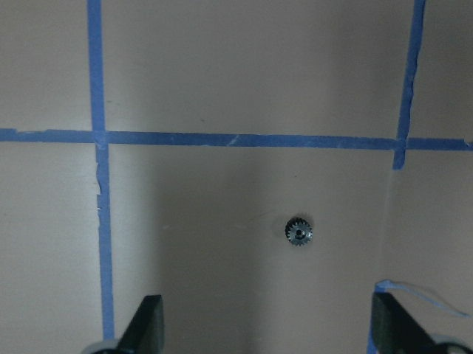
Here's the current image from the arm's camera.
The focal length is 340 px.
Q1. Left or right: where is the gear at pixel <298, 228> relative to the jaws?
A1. Right

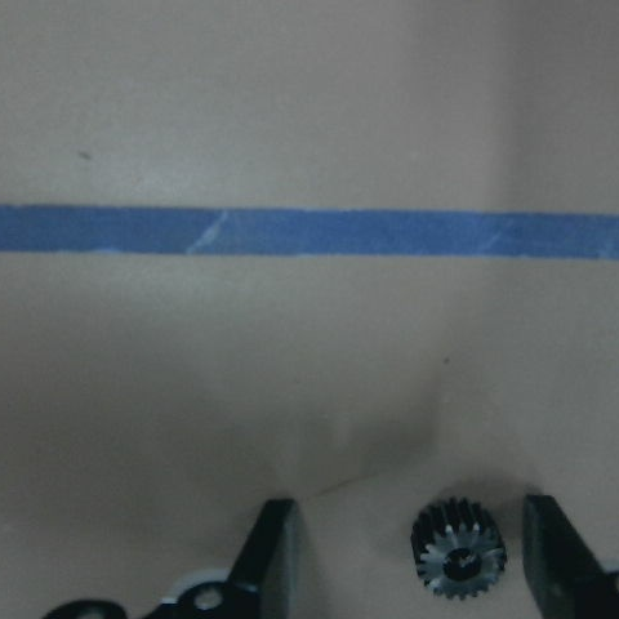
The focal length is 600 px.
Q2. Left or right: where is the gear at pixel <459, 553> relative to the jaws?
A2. Right

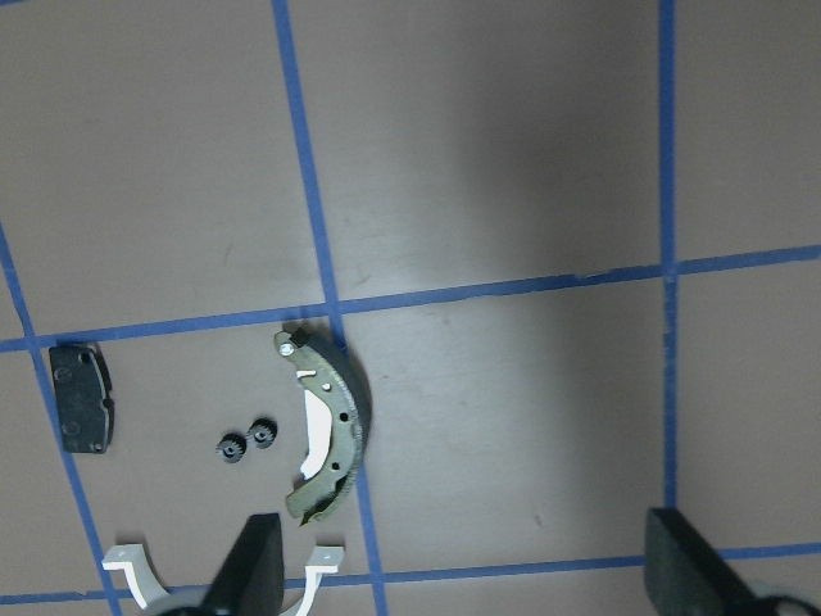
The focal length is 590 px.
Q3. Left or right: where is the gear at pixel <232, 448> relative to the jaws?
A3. Left

